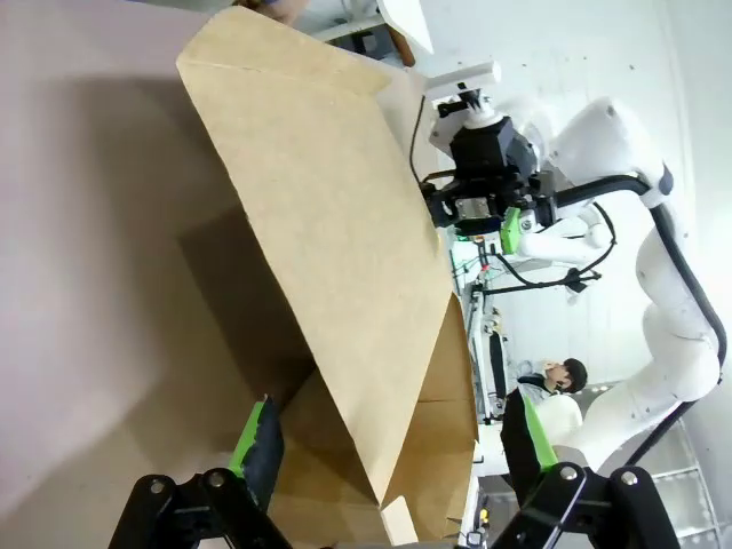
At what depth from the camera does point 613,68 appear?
91.33 inches

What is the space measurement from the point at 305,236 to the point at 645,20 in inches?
132.08

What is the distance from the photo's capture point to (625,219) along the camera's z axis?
2.747 metres

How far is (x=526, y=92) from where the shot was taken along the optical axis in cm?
260.8

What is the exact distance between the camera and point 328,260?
6.29 inches

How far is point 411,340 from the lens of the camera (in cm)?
22.6

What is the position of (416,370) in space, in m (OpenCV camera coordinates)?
(0.028, 0.049, 0.225)

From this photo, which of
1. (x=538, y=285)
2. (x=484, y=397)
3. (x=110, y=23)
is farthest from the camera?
(x=538, y=285)

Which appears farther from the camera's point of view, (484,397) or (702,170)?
(702,170)

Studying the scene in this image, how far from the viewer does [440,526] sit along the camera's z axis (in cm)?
31.5

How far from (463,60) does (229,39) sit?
301.4 cm

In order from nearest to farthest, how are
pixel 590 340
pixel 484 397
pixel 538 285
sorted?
pixel 484 397
pixel 538 285
pixel 590 340

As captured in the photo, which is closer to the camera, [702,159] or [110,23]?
[110,23]

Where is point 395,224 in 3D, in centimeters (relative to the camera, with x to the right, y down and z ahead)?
(1.7, -3.4, 25.1)

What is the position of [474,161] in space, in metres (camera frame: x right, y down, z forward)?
(0.104, -0.115, 0.382)

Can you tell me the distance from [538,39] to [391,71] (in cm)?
253.2

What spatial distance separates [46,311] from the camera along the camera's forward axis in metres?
0.117

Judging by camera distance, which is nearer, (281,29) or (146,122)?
(281,29)

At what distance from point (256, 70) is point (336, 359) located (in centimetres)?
12.1

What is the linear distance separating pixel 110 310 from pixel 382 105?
1.595ft

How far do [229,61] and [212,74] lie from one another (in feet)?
0.046

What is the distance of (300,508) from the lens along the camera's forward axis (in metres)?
0.170

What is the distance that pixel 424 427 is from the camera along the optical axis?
422 millimetres
